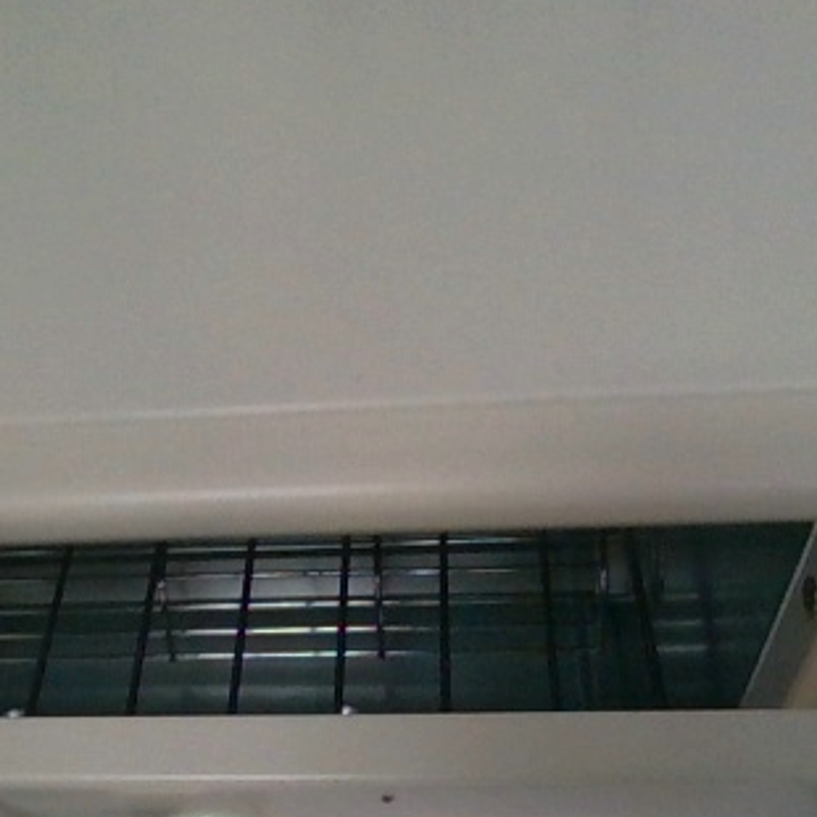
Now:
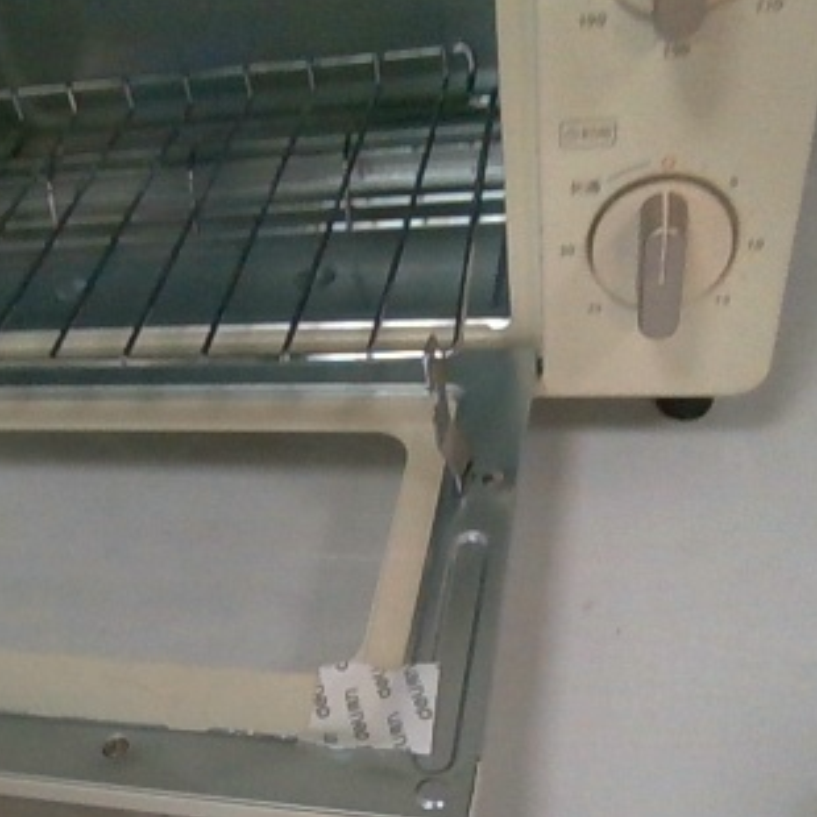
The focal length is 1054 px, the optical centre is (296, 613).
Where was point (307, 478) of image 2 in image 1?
out of view
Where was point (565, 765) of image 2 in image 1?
out of view
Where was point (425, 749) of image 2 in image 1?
out of view
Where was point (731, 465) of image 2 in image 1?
out of view
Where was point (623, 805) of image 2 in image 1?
out of view
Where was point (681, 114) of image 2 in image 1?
out of view
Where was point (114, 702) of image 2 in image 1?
out of view
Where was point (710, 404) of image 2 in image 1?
out of view
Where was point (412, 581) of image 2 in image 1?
out of view
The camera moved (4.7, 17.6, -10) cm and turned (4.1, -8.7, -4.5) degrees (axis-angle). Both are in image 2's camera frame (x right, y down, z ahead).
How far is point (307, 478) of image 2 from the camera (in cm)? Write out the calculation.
In image 1: out of view, so can't triangulate
Depth by eye ≈ 34.4 cm
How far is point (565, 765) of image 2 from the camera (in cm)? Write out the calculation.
In image 1: out of view, so can't triangulate
Depth by eye ≈ 26.2 cm
